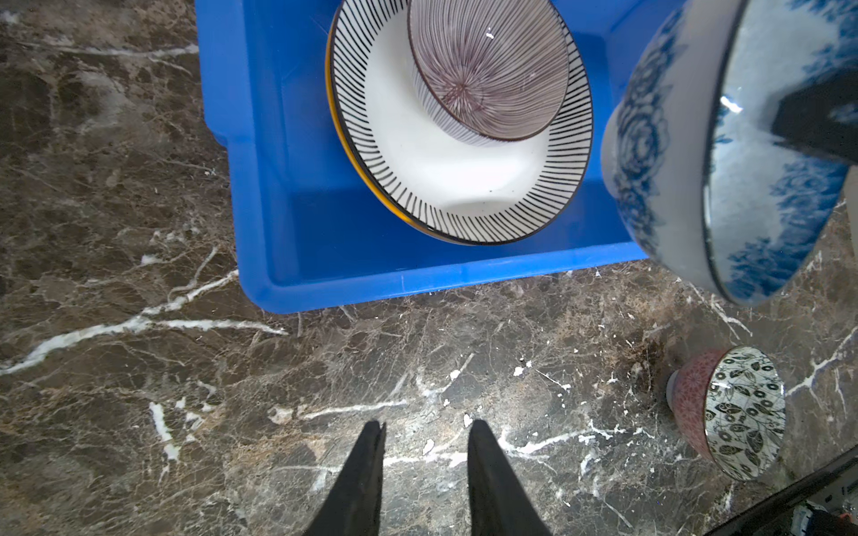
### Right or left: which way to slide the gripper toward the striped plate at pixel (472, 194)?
Right.

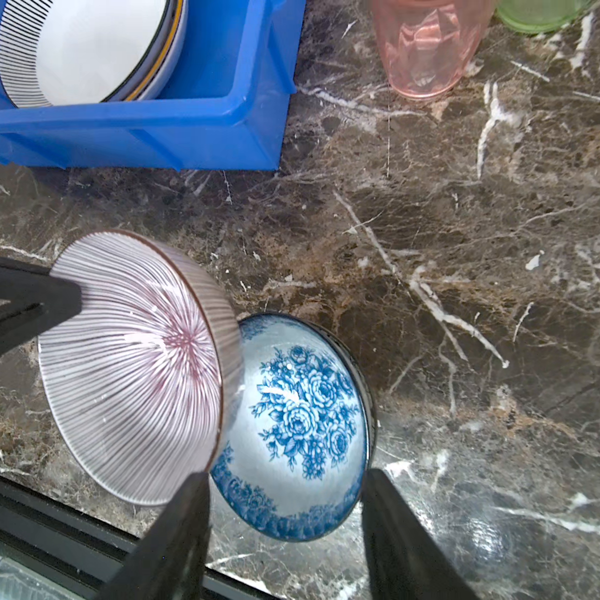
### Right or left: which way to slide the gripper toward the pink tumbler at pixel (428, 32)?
Right.

